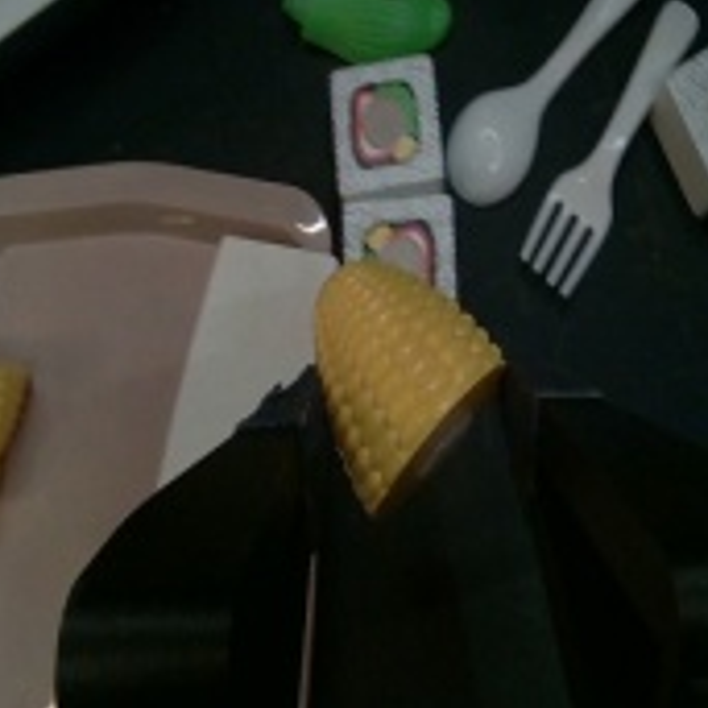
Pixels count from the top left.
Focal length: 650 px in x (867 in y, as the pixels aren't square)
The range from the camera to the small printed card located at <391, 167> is 215 millimeters.
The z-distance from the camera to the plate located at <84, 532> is 232 millimeters.
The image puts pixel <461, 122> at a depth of 226 millimeters.
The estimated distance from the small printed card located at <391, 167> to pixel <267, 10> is 82 millimeters.
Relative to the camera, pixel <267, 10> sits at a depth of 254 millimeters.
